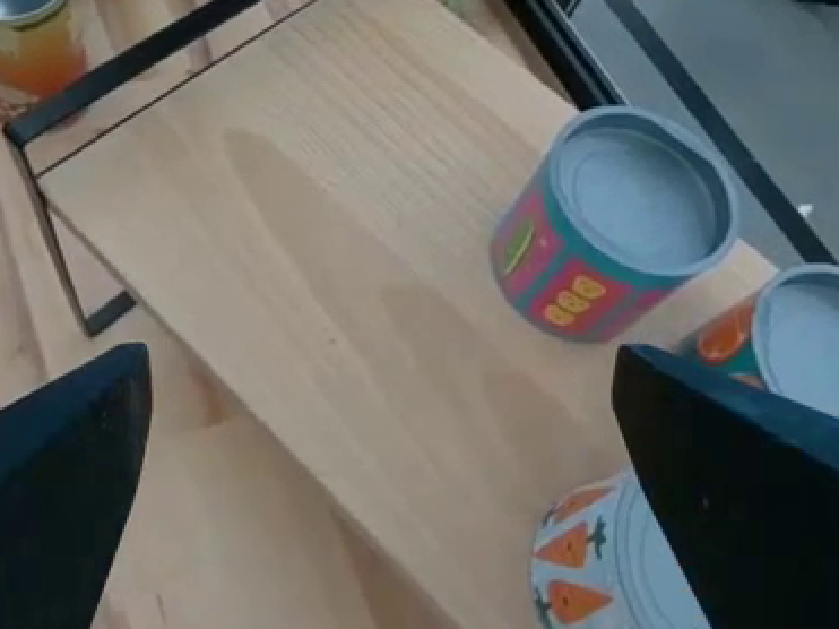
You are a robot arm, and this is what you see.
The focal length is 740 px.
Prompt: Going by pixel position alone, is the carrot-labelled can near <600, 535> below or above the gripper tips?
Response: In the photo, the carrot-labelled can near <600, 535> is below the gripper tips.

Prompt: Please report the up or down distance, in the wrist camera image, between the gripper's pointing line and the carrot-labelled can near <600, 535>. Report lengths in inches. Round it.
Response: In the gripper frame, the carrot-labelled can near <600, 535>'s up/down displacement from the approach line is 3 in down.

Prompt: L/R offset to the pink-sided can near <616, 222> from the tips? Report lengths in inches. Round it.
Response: The horizontal offset in the image from the tool tip to the pink-sided can near <616, 222> is 3 in to the right.

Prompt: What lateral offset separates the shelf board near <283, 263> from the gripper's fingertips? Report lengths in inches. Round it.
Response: The left-right offset of the shelf board near <283, 263> with respect to the end effector is 1 in to the left.

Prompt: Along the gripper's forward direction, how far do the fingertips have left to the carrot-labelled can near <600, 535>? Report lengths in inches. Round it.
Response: The approach depth from the fingertips to the carrot-labelled can near <600, 535> is about 2 in.

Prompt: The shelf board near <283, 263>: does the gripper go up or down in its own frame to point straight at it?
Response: For pointing at the shelf board near <283, 263>, the required vertical shift in the tool frame is down.

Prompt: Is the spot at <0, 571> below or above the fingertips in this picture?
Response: The spot at <0, 571> appears below the fingertips in the picture.

